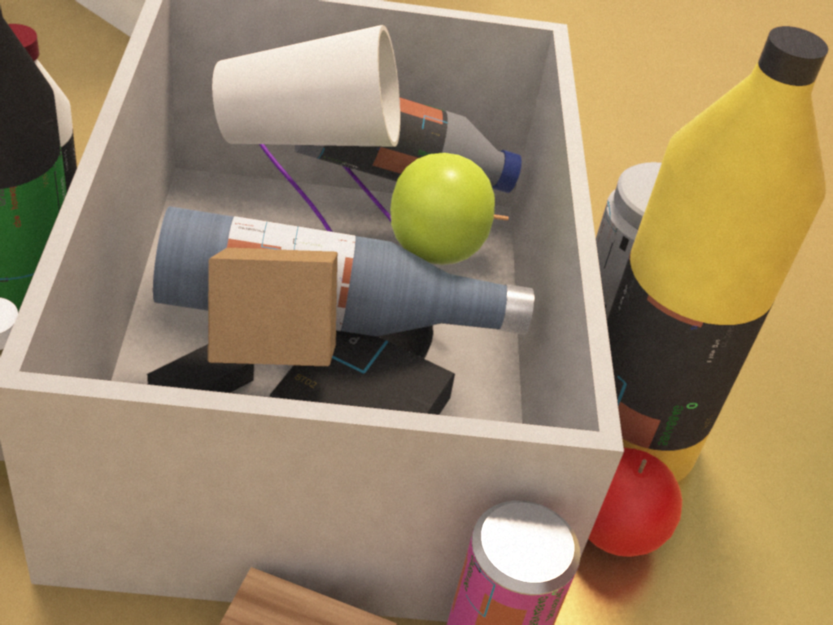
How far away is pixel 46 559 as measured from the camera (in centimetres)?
61.4

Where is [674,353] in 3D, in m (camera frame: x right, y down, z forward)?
(0.151, 0.024, 0.650)

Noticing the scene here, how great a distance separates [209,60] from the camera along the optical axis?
83.8 cm

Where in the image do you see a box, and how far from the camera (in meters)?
(272, 306), 0.603 meters

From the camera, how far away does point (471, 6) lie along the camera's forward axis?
1166 mm

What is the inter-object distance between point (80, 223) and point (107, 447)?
136 millimetres

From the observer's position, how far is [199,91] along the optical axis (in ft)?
2.812

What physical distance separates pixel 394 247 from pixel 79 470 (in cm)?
23.4

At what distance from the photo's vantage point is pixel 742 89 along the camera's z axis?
0.572 metres

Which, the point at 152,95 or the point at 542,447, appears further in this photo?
the point at 152,95

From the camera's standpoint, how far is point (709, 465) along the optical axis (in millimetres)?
758

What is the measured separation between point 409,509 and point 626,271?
203 mm

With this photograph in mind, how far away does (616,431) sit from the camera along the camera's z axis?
1.780ft

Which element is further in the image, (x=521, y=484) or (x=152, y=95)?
(x=152, y=95)

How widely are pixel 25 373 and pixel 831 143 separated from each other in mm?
818

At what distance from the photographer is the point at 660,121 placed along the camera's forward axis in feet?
3.459

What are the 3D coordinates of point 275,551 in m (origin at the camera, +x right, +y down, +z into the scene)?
(-0.076, 0.129, 0.602)

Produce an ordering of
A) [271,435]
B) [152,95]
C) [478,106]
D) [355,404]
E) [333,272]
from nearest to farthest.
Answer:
1. [271,435]
2. [333,272]
3. [355,404]
4. [152,95]
5. [478,106]
